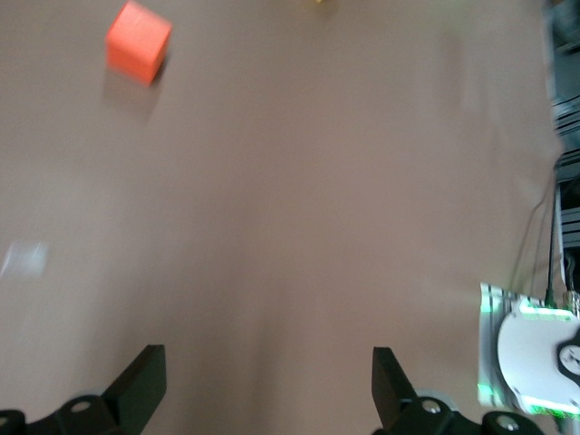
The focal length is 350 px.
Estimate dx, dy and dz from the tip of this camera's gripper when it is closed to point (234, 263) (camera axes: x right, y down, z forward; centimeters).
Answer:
(-5.8, -1.3, 24.6)

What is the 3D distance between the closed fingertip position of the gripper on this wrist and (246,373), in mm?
252

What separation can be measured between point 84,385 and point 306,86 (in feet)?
1.494

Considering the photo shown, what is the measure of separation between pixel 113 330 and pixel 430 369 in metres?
0.428

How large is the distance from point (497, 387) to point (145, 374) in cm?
62.5

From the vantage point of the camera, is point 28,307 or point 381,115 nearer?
point 28,307

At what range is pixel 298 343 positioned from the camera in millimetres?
426

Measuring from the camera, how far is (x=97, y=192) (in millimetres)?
359

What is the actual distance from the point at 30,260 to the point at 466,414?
0.599 m

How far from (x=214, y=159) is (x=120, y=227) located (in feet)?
0.435

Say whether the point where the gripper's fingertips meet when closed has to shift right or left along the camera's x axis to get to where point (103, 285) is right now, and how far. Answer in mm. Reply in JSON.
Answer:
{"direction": "left", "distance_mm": 176}

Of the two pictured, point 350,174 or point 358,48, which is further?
point 358,48

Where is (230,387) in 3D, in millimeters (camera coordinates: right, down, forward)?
(-67, 180, 378)

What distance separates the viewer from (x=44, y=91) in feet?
1.166

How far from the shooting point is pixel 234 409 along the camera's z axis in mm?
375

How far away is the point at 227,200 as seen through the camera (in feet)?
1.388

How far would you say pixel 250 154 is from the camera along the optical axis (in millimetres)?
451

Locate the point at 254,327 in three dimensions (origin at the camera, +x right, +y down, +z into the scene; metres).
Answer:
(-0.045, 0.123, 0.405)

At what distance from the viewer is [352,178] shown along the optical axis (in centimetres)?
52.2

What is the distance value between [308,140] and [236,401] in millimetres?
344

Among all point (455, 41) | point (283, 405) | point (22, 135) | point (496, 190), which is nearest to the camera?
point (22, 135)

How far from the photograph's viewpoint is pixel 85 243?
0.344 m

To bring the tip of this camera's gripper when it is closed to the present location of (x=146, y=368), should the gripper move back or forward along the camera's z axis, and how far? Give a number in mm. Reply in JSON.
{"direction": "back", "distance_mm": 34}

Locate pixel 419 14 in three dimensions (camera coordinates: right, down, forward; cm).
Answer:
(25.1, -41.1, 69.2)

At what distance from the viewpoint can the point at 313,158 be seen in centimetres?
49.6

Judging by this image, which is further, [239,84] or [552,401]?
[552,401]

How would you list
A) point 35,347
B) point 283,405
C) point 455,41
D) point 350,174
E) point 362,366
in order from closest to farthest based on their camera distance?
point 35,347 → point 283,405 → point 362,366 → point 350,174 → point 455,41
